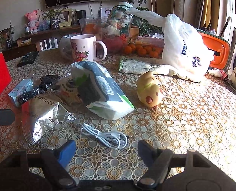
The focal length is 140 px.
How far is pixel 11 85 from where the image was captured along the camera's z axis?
347 millimetres

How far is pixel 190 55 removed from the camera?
0.37 metres

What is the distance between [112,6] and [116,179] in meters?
1.98

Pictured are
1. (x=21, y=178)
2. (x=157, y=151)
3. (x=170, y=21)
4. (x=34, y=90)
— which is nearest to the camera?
(x=21, y=178)

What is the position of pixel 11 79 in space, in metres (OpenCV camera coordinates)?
(-0.358, -0.067, 0.366)

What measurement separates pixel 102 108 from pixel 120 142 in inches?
2.24

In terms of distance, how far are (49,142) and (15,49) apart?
2091 millimetres

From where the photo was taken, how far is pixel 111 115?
214 mm

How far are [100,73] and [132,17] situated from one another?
0.43 meters

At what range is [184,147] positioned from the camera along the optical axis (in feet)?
0.62

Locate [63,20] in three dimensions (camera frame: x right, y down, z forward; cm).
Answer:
(-74.3, -109.2, 164.9)

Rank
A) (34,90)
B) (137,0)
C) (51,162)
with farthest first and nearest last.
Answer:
(137,0)
(34,90)
(51,162)

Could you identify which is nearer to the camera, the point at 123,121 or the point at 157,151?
the point at 157,151

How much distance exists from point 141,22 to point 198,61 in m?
1.45

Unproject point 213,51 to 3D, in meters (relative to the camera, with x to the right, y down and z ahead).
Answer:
(0.352, -0.171, 0.404)

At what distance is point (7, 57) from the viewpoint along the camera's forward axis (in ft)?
5.28

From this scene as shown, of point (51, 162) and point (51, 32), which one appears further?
point (51, 32)

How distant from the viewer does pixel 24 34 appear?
171.9 centimetres

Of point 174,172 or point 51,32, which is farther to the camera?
point 51,32

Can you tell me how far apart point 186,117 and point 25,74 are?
500 millimetres

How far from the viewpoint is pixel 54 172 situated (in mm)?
56

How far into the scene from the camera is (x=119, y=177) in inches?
5.96

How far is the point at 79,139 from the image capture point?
19.9 centimetres
